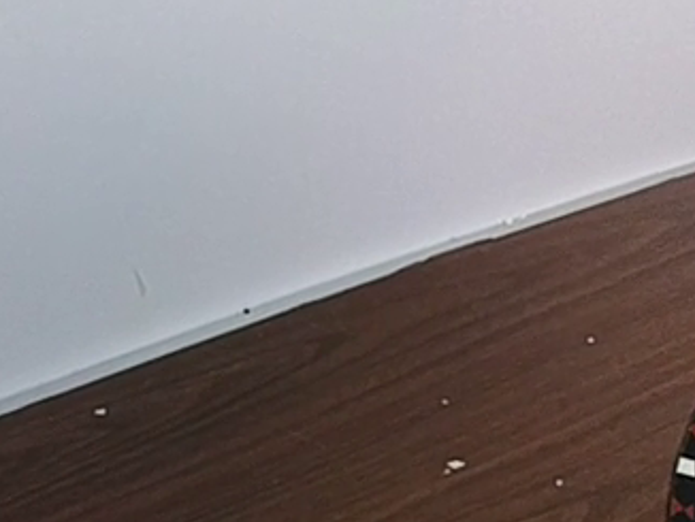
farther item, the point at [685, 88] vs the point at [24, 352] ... the point at [685, 88]
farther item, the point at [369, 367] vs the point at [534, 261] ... the point at [534, 261]
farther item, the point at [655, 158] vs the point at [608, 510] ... the point at [655, 158]
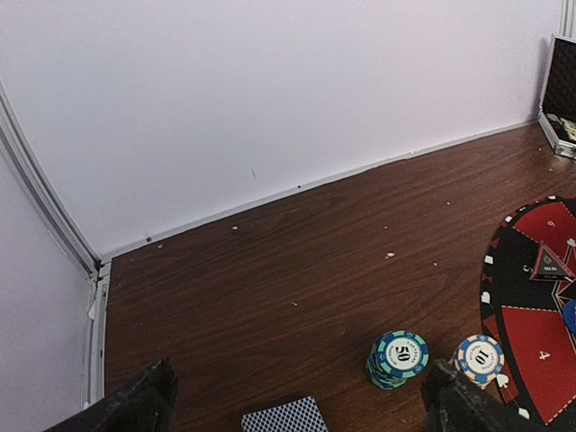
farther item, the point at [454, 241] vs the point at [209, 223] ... the point at [209, 223]
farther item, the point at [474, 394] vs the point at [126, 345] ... the point at [126, 345]
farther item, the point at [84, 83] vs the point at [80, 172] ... the point at [80, 172]
